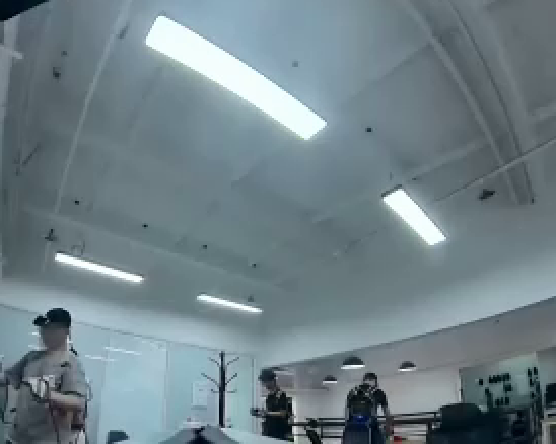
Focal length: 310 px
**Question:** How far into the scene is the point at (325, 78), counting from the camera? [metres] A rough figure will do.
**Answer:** 2.70 metres.

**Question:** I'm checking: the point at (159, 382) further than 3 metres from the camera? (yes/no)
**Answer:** Yes.

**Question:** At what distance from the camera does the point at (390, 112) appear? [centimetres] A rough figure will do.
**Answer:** 303 centimetres.

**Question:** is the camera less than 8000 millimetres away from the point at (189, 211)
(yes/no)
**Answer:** Yes.

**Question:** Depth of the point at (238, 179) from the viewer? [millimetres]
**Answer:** 3701 millimetres.

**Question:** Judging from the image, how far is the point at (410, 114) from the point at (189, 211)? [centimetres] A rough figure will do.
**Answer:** 288 centimetres.

